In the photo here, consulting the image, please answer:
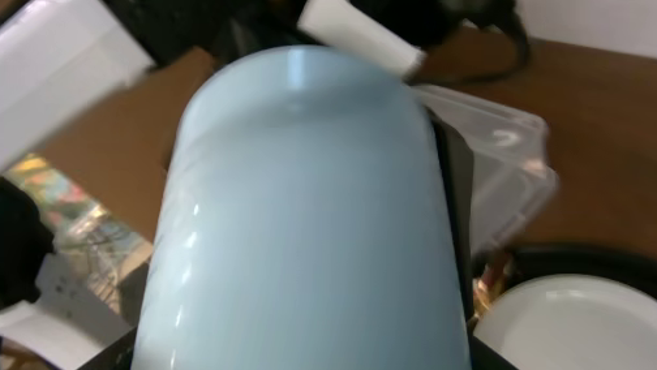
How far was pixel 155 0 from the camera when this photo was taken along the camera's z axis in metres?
0.189

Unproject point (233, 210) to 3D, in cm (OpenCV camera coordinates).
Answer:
(-1.8, 0.5, 8.1)

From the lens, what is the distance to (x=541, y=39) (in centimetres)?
76.0

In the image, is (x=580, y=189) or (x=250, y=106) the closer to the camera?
(x=250, y=106)

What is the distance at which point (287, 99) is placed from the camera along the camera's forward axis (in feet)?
0.314

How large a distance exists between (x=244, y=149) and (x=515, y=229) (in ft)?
1.699

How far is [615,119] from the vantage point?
0.583 metres

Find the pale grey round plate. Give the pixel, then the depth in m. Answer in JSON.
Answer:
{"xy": [589, 339], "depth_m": 0.425}

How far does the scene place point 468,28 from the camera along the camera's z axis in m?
0.895

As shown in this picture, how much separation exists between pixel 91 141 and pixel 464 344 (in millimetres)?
867

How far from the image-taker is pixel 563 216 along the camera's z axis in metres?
0.527

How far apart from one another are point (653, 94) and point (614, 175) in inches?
5.51

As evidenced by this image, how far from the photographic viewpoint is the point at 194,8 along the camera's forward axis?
0.194 meters

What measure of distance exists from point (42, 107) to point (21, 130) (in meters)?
0.020

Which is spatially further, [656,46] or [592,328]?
[656,46]

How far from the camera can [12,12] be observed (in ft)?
0.648

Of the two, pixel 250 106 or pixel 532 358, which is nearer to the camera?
pixel 250 106

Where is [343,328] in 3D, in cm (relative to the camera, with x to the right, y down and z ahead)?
(0.2, 2.3, 6.9)
